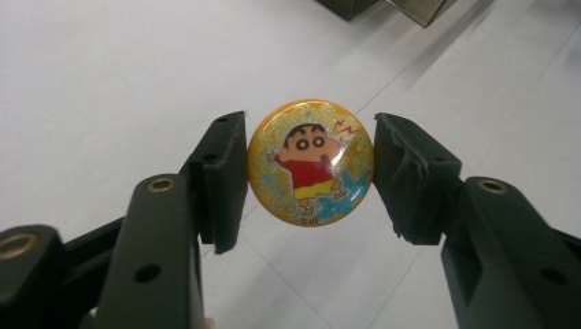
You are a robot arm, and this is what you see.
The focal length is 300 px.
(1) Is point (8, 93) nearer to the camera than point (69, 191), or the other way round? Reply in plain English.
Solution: Point (69, 191) is closer to the camera.
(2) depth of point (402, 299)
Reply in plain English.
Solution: About 17 centimetres.
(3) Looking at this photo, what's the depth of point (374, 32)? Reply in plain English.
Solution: Estimated at 28 centimetres.
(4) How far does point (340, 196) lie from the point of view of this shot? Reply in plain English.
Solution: It's roughly 9 centimetres from the lens.
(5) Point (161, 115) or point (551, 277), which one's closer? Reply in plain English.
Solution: Point (551, 277) is closer.
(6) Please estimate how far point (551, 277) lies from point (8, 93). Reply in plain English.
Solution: roughly 30 centimetres
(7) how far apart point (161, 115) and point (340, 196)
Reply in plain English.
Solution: Looks like 17 centimetres.
